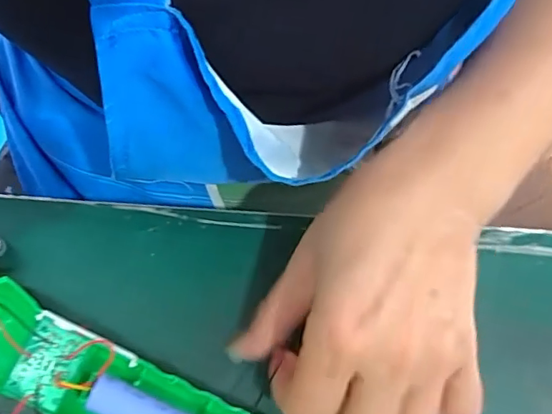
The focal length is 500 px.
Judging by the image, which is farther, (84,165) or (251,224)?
(84,165)

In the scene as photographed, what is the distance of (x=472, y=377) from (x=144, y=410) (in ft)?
0.461

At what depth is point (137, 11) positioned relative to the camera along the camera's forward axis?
0.531 feet

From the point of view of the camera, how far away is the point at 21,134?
34.1 cm

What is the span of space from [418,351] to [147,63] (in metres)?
0.149

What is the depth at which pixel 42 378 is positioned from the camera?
0.662 feet

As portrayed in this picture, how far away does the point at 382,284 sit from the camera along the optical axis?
0.203 m

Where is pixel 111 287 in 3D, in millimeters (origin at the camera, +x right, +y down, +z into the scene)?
(-94, 46, 270)

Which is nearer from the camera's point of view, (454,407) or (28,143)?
(454,407)

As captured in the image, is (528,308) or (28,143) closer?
(528,308)

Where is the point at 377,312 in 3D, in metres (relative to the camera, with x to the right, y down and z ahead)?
(0.038, 0.041, 0.197)

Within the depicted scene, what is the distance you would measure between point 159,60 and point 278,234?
0.132 metres

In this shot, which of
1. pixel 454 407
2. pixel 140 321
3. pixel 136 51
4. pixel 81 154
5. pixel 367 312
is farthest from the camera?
pixel 81 154

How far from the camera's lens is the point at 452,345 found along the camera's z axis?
0.211m

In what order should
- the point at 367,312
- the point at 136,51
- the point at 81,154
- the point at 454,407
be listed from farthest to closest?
the point at 81,154
the point at 454,407
the point at 367,312
the point at 136,51

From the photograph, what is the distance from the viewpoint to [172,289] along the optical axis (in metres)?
0.279

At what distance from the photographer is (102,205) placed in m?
0.266

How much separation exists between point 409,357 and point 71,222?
0.182m

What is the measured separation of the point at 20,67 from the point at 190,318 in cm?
20.7

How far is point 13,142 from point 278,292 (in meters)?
0.243

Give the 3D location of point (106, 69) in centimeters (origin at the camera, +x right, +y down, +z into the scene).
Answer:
(-5.9, -4.7, 17.0)

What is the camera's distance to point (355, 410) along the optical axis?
0.207 metres

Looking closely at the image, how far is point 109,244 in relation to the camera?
0.894 ft
